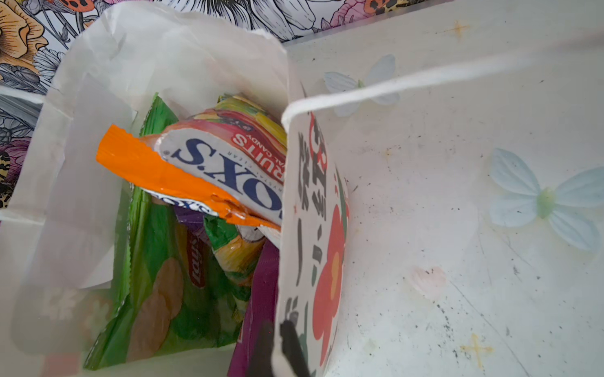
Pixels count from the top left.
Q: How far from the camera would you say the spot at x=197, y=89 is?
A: 8.4 inches
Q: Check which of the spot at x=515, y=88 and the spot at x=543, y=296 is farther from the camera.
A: The spot at x=515, y=88
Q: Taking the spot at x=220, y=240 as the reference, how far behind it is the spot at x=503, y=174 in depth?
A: 5.2 inches
